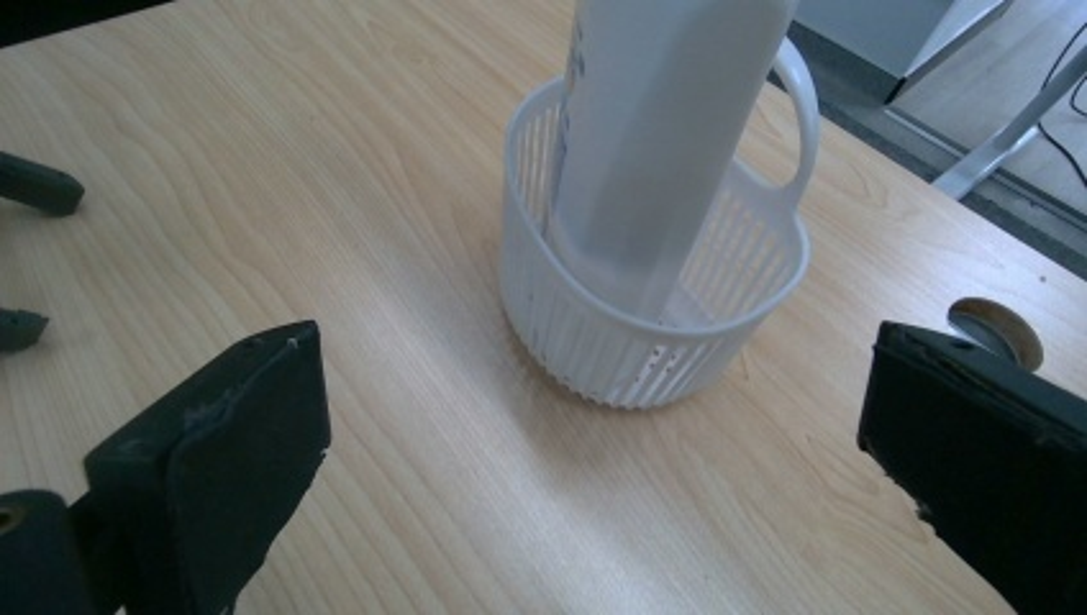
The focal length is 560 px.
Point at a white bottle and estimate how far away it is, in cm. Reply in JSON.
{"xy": [670, 57], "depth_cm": 12.5}
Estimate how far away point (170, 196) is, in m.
0.31
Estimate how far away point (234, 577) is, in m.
0.07
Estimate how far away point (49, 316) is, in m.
0.27
